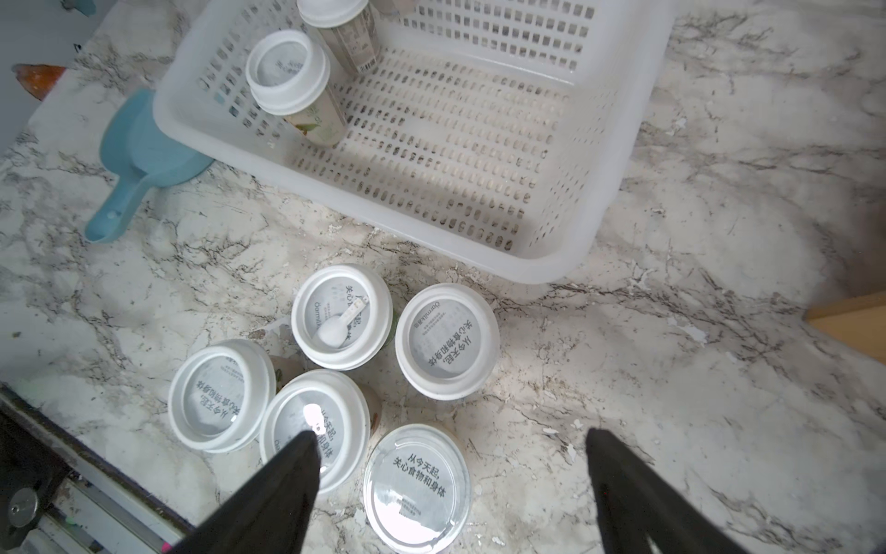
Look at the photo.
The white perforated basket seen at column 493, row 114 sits 310 millimeters from the gripper's fingertips.
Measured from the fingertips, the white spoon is 146 millimeters away.
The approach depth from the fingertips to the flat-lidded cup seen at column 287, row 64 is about 247 millimeters.
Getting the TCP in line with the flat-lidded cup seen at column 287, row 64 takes 137 millimeters left and 119 millimeters up.
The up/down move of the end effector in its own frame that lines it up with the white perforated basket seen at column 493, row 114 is 83 millimeters up.
